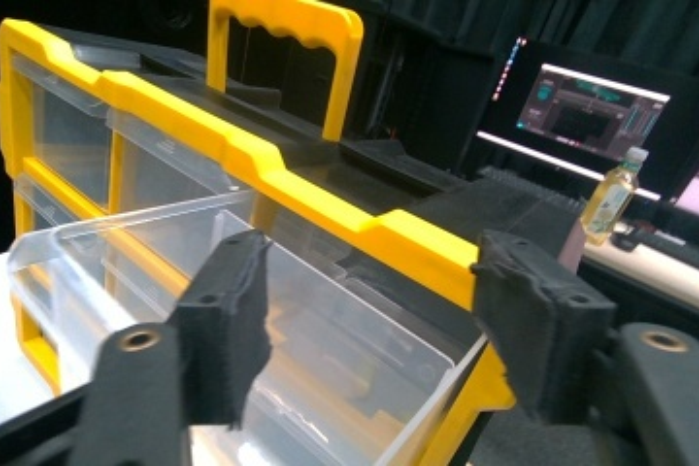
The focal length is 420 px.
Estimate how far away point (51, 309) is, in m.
0.128
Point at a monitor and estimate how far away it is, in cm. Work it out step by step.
Position in the image: (579, 103)
Opposite edges: (584, 175), (621, 61)
Size in the image = sqrt((621 - 584)^2 + (175 - 61)^2) = 120 px
Real size: about 35.5 cm
Distance from the camera = focal length * real size / size in the image = 420 * 35.5 / 120 = 124.2 cm
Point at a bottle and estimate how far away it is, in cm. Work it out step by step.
Position in the image: (612, 197)
Opposite edges: (598, 185), (628, 202)
Size in the image = sqrt((628 - 598)^2 + (202 - 185)^2) = 34 px
Real size: about 7.7 cm
Distance from the camera = focal length * real size / size in the image = 420 * 7.7 / 34 = 95.1 cm
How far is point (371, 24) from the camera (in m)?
1.419
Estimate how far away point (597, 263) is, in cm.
92.2
